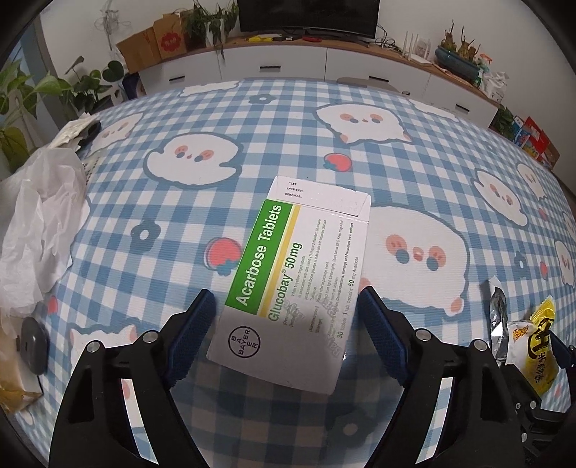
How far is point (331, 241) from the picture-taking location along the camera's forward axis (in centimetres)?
11.3

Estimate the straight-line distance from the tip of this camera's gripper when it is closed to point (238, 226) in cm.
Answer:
5.4

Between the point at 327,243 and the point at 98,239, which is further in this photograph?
the point at 98,239

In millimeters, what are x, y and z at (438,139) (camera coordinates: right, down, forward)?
(181, -115, 199)

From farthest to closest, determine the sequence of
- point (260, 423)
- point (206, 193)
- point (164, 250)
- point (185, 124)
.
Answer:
point (185, 124), point (206, 193), point (164, 250), point (260, 423)

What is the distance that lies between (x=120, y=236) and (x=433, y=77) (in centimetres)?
139.4

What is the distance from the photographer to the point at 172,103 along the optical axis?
0.244m

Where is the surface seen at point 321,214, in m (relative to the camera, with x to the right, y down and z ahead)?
(0.019, -0.012, 0.121)

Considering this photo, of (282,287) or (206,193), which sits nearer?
(282,287)

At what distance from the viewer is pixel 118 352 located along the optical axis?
0.194 feet

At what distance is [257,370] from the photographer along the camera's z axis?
3.37 inches

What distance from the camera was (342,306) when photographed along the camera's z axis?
9.8 cm

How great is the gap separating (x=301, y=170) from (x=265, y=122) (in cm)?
7.9

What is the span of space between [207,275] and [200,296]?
0.089ft

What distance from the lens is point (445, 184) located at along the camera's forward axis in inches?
6.48

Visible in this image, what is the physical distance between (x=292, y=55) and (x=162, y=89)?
82.9 cm

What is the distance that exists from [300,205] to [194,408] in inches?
5.31

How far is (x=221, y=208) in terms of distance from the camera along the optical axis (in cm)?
15.3

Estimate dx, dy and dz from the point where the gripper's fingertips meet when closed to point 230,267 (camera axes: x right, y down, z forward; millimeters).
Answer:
(-33, -16, 1)

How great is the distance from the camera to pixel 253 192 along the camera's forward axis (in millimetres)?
159

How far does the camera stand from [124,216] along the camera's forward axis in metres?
0.153

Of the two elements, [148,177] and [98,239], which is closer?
[98,239]

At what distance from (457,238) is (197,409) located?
217mm

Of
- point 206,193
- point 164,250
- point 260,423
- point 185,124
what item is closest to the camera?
point 260,423

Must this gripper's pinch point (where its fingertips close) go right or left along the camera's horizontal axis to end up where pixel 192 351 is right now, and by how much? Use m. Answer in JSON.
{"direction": "left", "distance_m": 0.040}

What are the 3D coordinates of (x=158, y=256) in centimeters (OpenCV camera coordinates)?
(-8.9, 1.4, 13.6)

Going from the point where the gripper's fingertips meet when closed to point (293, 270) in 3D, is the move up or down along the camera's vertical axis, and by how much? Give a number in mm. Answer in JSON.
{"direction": "up", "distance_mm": 18}
